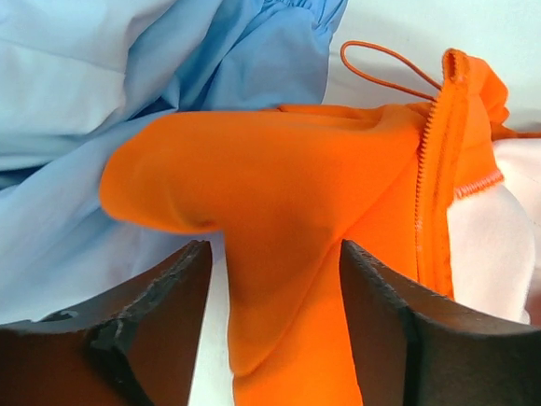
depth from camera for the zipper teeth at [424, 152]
16.8 cm
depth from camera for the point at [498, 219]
19.4 cm
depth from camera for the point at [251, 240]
15.8 cm
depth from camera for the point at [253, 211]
15.6 cm
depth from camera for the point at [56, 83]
16.8 cm
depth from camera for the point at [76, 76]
17.2 cm
